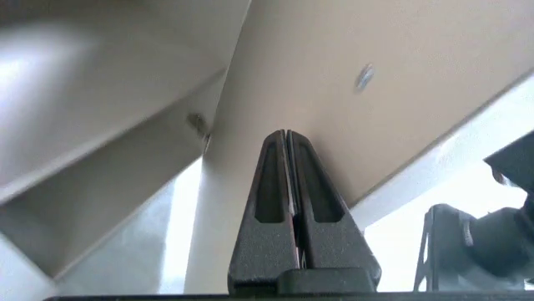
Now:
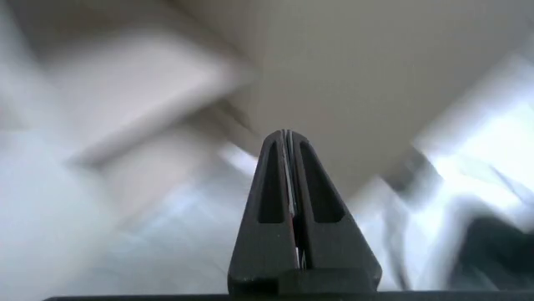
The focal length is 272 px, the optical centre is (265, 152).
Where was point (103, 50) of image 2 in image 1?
[15, 33]
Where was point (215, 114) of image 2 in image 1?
[170, 121]
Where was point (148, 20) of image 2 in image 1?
out of view
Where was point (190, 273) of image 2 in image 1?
out of view
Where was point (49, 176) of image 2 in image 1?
out of view
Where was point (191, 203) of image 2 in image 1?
[142, 228]
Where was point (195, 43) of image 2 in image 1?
[150, 33]
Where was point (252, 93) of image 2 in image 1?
[220, 97]
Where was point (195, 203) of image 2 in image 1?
[147, 228]
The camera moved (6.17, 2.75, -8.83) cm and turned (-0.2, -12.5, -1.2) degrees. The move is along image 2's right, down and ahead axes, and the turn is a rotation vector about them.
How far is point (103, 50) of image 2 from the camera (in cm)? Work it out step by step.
Same point in image 1: (15, 33)
Lens distortion: small
With the camera's turn undone = (15, 33) rotated by (0.2, 12.5, 1.2) degrees = (109, 46)
Disparity in x = 109 - 103 = 6 px, too small to triangulate
Depth ≈ 52.1 cm
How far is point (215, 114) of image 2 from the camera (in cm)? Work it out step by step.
Same point in image 1: (170, 121)
Lens distortion: small
With the camera's turn undone = (170, 121) rotated by (0.2, 12.5, 1.2) degrees = (233, 120)
Disparity in x = 233 - 215 = 18 px
Pixels from centre = 233 - 265 = -32 px
Depth = (focal length * move right - pixels from centre * move ahead) / disparity = (272 * 6.17 - (-32) * (-8.83)) / 18 = (1678.24 - 282.56) / 18 = 1395.68 / 18 = 77.5 cm
